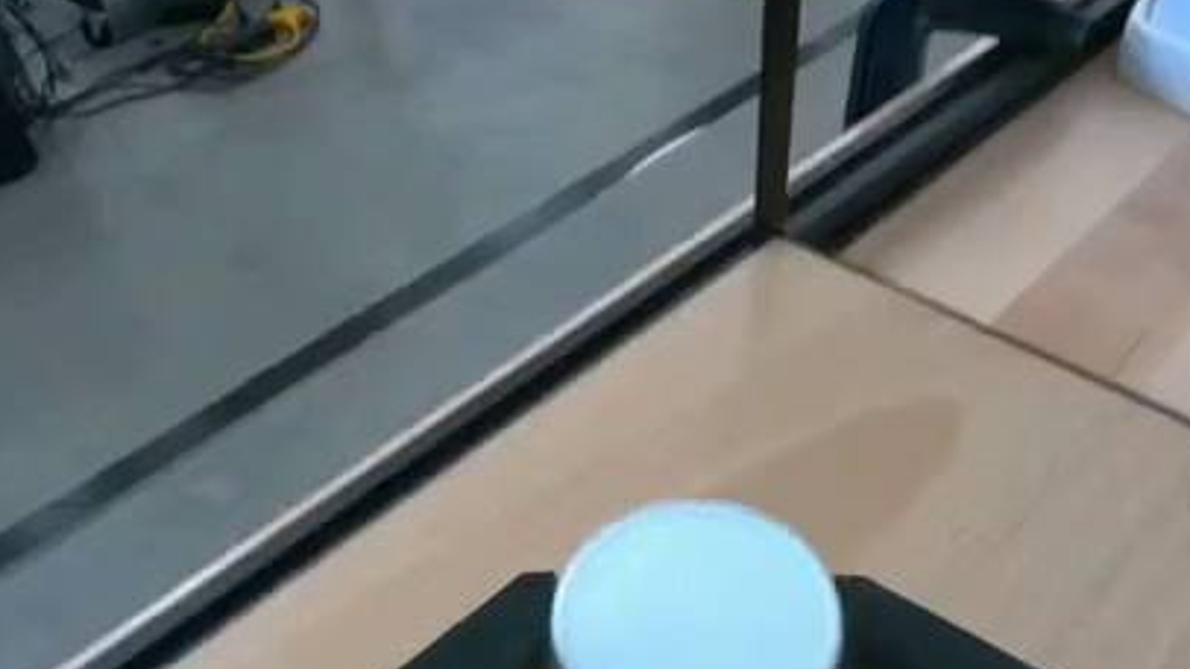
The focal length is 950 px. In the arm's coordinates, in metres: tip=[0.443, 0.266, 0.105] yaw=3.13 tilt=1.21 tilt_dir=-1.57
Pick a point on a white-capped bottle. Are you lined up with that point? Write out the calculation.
White-capped bottle: at (696, 649)
Going straight down, the gripper lands at: (697, 615)
Gap right in the picture ≈ -0.001 m
Gap up in the picture ≈ -0.015 m
Picture right, in the arm's axes = (cos(yaw), sin(yaw)) = (cos(3.13), sin(3.13)) = (-1.000, 0.012)
Picture up, in the arm's axes = (-sin(yaw), cos(yaw)) = (-0.012, -1.000)
Move = gap right * picture right + gap up * picture up = -0.001 * (-1.000, 0.012) + (-0.015) * (-0.012, -1.000) = (0.001, 0.015) m
Goal = tip + move = (0.443, 0.266) + (0.001, 0.015) = (0.444, 0.281) m
Length of the move = sqrt(0.001^2 + 0.015^2) = 0.015 m
Lined up (within 0.02 m)? 0.015 < 0.02, so yes
